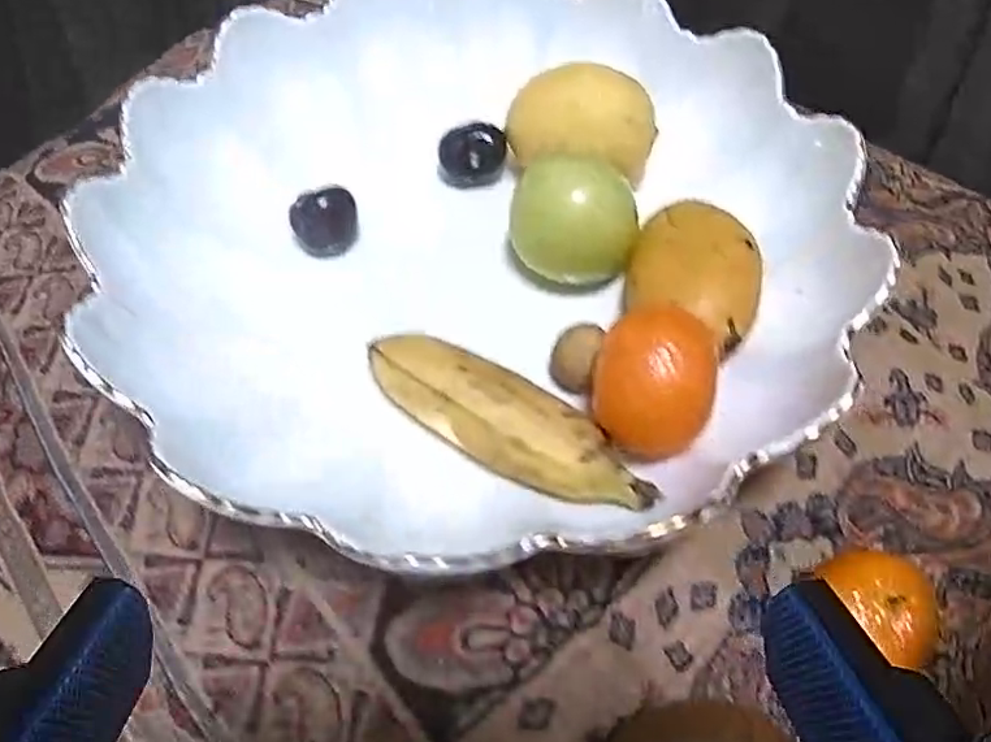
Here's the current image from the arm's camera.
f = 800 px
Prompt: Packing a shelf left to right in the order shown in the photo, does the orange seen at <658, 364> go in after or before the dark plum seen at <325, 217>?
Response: after

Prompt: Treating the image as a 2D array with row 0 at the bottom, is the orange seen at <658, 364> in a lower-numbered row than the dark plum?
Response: yes

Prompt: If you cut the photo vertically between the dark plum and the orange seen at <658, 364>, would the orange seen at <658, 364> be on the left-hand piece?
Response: no

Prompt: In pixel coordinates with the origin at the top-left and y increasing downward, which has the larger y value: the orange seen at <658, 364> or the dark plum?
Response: the orange

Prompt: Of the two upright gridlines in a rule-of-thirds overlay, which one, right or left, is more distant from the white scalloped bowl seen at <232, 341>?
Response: right

